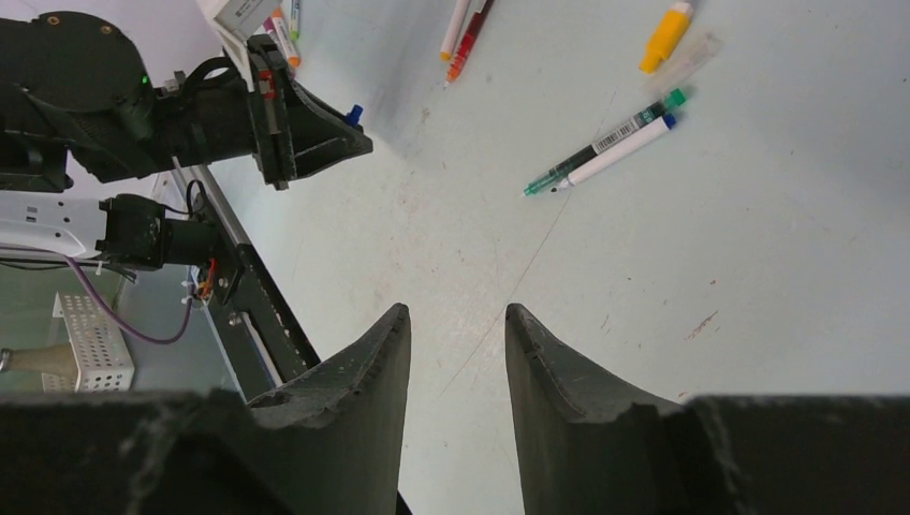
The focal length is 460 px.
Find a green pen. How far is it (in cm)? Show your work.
Location: (674, 101)
Edges: (524, 194), (683, 93)
Size in pixels = √((683 - 524)² + (194 - 93)²) = 188 px
Real size ≈ 11.5 cm
Distance = focal length · real size / size in pixels = 460 · 11.5 / 188 = 28.1 cm
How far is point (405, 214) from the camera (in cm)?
41.8
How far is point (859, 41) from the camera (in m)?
0.222
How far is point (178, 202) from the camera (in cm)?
76.6
